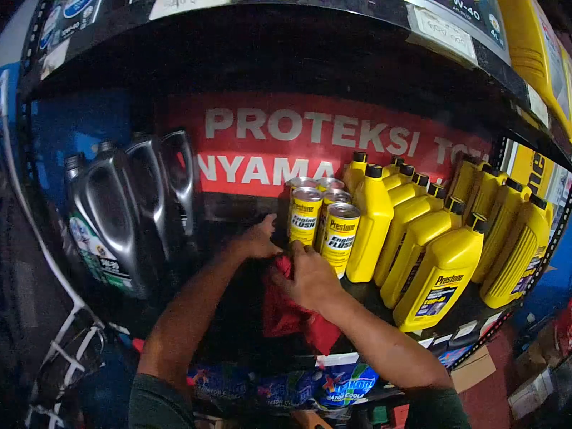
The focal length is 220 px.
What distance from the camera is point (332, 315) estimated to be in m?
0.31

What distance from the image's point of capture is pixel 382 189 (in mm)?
394

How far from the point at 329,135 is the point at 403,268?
0.38 m

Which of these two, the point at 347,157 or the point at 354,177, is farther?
the point at 347,157

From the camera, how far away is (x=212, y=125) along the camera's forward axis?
51.9 centimetres

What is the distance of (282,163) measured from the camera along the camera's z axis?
574mm

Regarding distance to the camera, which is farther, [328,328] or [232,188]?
[232,188]

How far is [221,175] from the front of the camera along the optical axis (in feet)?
1.91

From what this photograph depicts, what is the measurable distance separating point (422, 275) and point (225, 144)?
534 millimetres

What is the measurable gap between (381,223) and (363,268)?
0.338ft

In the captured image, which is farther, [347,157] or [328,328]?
[347,157]

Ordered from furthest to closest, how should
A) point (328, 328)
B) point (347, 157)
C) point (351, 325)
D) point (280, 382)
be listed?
1. point (347, 157)
2. point (280, 382)
3. point (328, 328)
4. point (351, 325)

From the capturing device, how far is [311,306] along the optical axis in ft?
1.08

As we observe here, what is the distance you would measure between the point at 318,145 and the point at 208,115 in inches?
11.89

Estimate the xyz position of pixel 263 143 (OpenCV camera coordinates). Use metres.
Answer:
(-0.057, -0.182, 0.545)

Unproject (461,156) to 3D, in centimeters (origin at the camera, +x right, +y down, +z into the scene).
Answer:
(55.1, -18.2, 50.7)

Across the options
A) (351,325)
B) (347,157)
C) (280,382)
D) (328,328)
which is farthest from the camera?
(347,157)

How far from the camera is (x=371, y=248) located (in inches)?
15.81

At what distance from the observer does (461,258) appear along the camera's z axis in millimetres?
245

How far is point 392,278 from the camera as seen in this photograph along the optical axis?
14.78 inches

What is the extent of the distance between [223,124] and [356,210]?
389mm

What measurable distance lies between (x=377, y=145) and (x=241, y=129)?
0.37 meters

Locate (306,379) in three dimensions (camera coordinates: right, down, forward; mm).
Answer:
(51, 415, 436)
